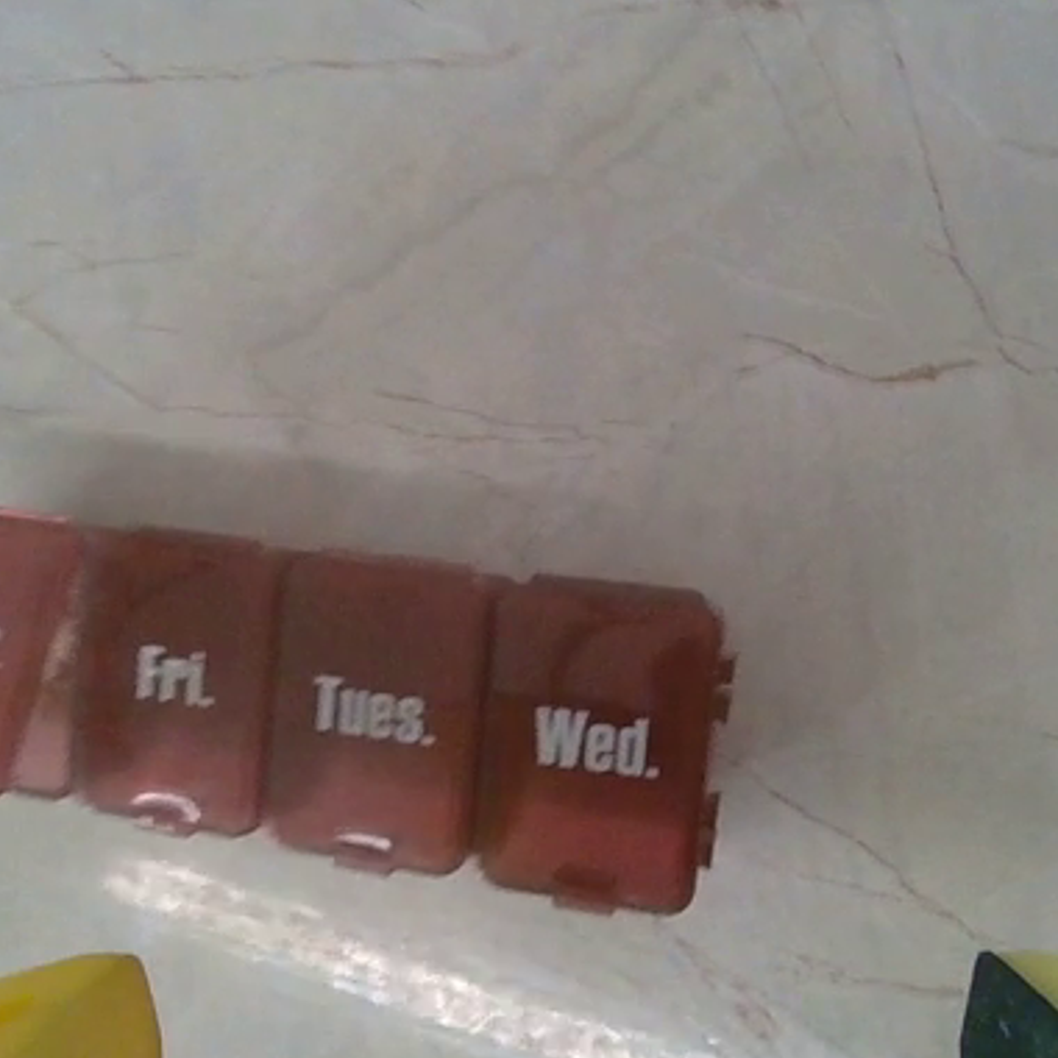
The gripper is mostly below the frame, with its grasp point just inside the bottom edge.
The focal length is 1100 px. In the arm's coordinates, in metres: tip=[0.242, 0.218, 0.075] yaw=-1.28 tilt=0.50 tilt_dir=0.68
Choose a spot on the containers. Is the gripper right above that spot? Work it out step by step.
Containers: at (293, 708)
Spot straight below the gripper: (627, 886)
Gap right in the picture ≈ -0.043 m
Gap up in the picture ≈ 0.021 m
Picture right, in the arm's axes = (cos(yaw), sin(yaw)) = (cos(-1.28), sin(-1.28)) = (0.287, -0.958)
Picture up, in the arm's axes = (-sin(yaw), cos(yaw)) = (0.958, 0.287)
Move = gap right × picture right + gap up × picture up = -0.043 × (0.287, -0.958) + 0.021 × (0.958, 0.287) = (0.008, 0.047) m
Target = tip + move = (0.242, 0.218) + (0.008, 0.047) = (0.250, 0.265) m
Length of the move = √(0.008² + 0.047²) = 0.048 m
Lined up (within 0.02 m)? 0.048 ≥ 0.02, so no
